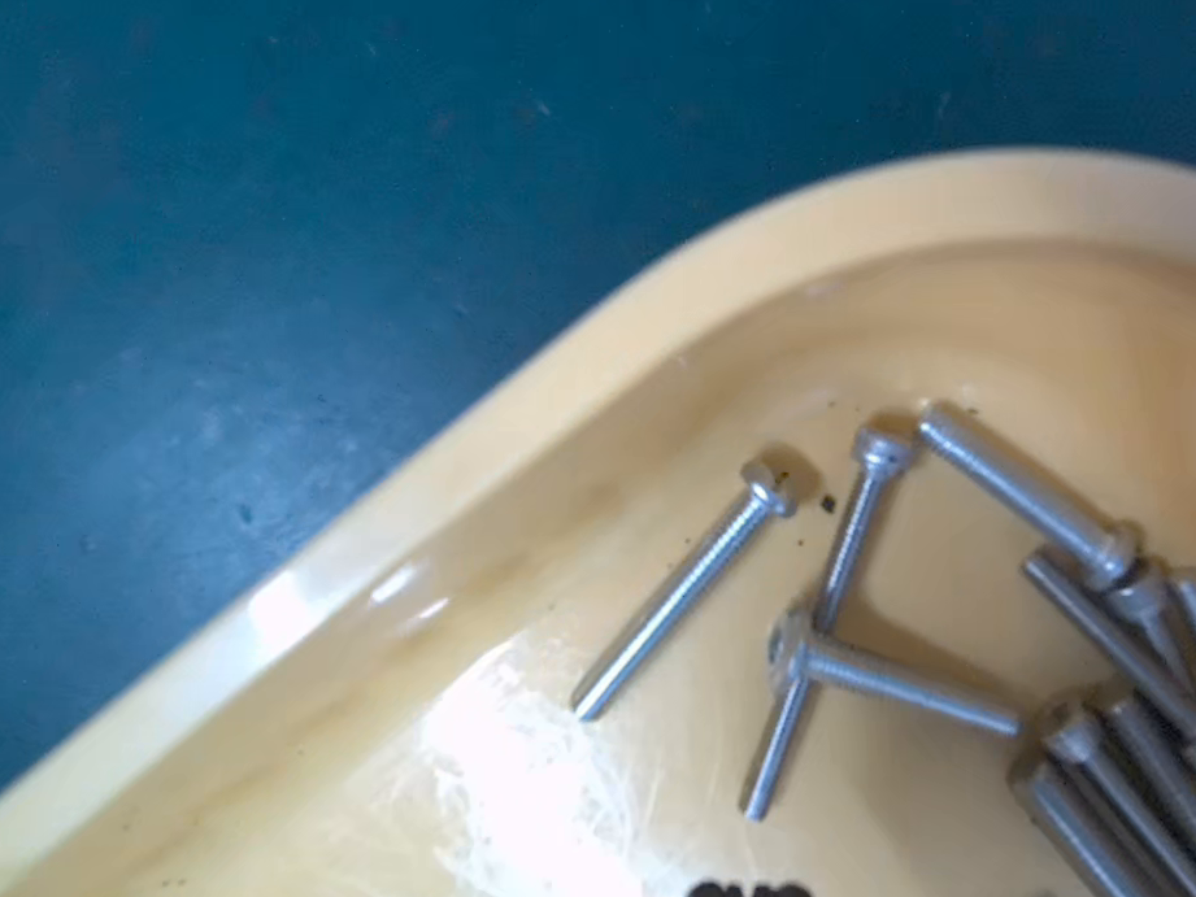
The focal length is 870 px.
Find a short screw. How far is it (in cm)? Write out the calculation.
Position in the image: (1105, 545)
Edges: (934, 402), (1125, 571)
Size in pixels = sqrt((1125 - 934)^2 + (571 - 402)^2) = 255 px
Actual size: about 3.6 cm
Depth = focal length * actual size / size in pixels = 870 * 3.6 / 255 = 12.3 cm
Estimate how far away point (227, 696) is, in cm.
7.0
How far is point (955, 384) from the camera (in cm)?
12.8
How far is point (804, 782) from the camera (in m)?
0.134
